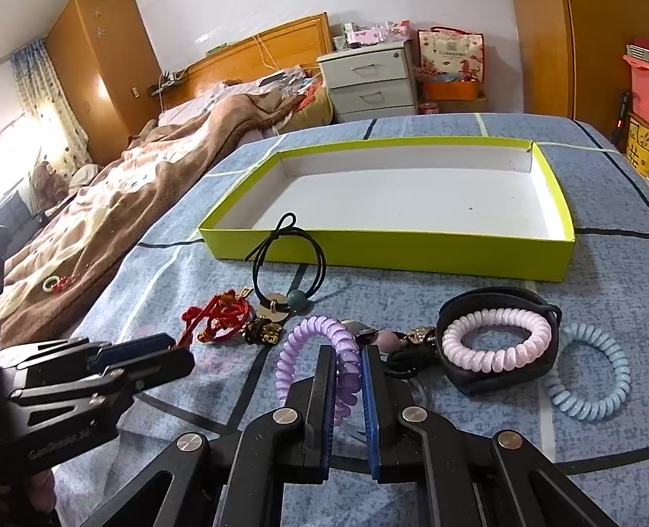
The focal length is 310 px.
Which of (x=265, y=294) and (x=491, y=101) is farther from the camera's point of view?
(x=491, y=101)

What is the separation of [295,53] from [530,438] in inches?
76.62

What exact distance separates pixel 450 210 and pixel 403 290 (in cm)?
8.8

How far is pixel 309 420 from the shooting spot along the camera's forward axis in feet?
0.237

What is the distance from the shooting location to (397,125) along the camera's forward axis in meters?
0.393

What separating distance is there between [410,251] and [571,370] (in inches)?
4.53

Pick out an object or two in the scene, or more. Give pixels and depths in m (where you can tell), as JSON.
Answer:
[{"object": "pink spiral tie", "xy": [496, 340]}, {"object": "teal bead", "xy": [297, 301], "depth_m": 0.189}, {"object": "purple spiral hair tie", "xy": [320, 343]}, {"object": "black band", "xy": [498, 382]}, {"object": "pale blue spiral tie", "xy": [594, 373]}, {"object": "brown-covered bed", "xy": [136, 191], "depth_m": 0.772}]

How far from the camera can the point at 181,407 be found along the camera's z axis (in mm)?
158

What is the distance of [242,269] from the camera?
245 mm

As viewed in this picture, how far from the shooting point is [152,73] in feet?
6.058

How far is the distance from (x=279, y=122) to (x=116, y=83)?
1.645 metres

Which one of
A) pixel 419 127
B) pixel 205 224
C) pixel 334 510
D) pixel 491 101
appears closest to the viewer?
pixel 334 510

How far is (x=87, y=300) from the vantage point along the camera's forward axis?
0.464 m

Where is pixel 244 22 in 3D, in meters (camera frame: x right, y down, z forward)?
(-0.553, -1.583, 1.521)

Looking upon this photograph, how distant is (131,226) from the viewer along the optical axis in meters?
0.590

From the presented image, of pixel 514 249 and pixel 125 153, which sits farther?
pixel 125 153

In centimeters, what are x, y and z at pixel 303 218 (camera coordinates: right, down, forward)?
(-1.9, -4.1, 27.4)

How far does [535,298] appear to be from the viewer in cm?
12.8
